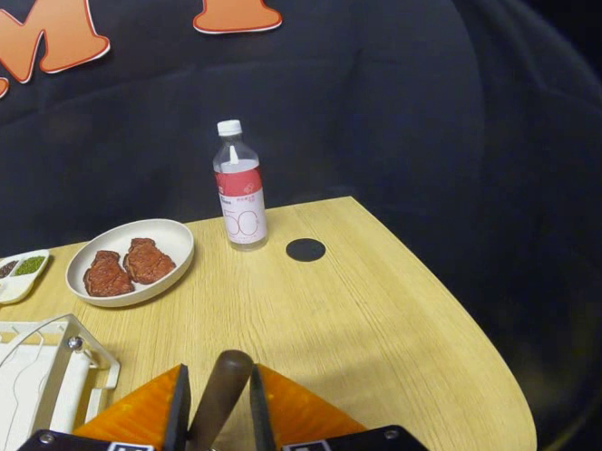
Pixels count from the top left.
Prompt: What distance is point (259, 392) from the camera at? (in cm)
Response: 10.5

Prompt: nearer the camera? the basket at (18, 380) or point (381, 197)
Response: basket at (18, 380)

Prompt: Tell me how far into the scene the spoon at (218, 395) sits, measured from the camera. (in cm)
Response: 9.3

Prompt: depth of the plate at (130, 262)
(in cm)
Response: 35.1

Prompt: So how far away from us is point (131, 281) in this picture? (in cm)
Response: 33.1

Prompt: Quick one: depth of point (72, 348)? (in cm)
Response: 15.7

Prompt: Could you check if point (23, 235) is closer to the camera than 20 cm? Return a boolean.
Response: False

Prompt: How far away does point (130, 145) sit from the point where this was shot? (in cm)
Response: 44.9

